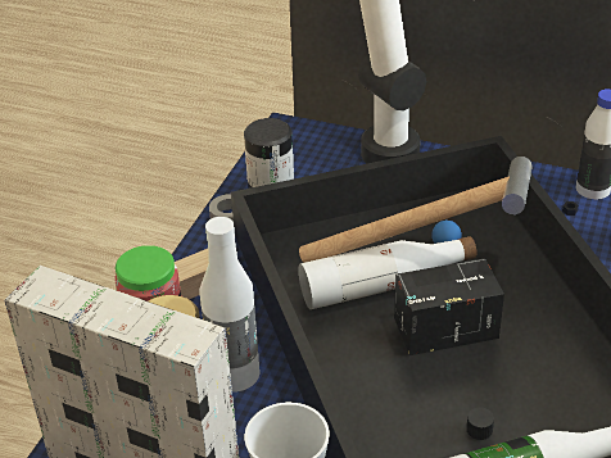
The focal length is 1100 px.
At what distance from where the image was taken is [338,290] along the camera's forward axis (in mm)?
1376

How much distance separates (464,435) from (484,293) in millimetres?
176

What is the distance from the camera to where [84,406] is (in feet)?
3.66

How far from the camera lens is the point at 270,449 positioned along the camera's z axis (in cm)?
119.8

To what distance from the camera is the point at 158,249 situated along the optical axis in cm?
133.8

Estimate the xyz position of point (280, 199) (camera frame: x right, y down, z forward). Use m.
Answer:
(-0.034, -0.040, 1.499)

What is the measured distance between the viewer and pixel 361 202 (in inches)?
60.86

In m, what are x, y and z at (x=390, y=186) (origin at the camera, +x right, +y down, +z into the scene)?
(0.120, -0.060, 1.545)

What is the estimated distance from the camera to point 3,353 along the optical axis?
8.010 ft

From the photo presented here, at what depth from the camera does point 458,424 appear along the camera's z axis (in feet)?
4.11

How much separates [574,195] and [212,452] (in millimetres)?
743

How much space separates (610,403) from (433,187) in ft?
1.44

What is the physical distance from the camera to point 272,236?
4.989ft

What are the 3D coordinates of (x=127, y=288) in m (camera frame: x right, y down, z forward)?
(-0.209, 0.070, 1.304)

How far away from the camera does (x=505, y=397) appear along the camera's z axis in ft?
4.20
